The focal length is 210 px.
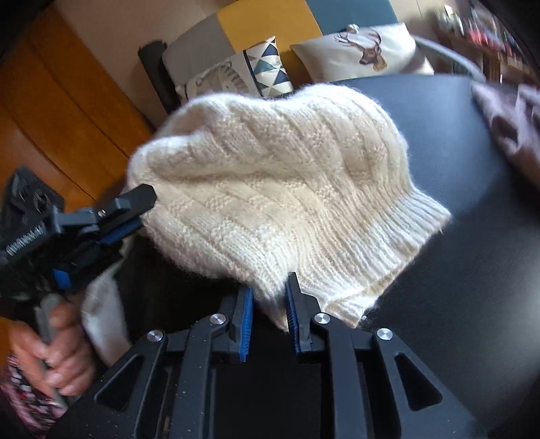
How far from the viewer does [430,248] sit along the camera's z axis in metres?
0.103

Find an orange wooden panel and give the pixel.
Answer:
[68, 111]

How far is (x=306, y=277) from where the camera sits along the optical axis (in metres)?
0.122

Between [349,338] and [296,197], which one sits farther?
[296,197]

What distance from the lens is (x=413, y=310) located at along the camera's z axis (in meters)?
0.090

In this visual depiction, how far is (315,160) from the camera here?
0.128 m

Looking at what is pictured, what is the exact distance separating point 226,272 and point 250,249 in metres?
0.017

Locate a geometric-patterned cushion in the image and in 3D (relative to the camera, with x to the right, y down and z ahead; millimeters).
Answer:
[250, 74], at (-63, -569, 627)

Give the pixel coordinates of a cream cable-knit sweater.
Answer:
(280, 189)

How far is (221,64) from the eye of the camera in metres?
0.641

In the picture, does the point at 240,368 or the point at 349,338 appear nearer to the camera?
the point at 349,338

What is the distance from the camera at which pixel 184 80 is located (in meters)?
0.766

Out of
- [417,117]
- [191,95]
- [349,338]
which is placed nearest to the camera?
[349,338]

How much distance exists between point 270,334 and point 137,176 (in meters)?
0.136

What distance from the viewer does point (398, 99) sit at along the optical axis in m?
0.196

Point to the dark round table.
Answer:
(456, 270)

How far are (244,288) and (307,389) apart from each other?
0.073 metres

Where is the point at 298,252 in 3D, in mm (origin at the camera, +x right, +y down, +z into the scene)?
(19, 16, 123)

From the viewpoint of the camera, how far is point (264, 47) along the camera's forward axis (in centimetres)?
56.2

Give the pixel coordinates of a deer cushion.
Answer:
[365,54]

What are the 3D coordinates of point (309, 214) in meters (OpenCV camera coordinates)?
(0.028, -0.007, 0.133)

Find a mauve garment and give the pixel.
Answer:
(513, 125)

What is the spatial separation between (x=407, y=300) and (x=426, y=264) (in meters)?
0.027
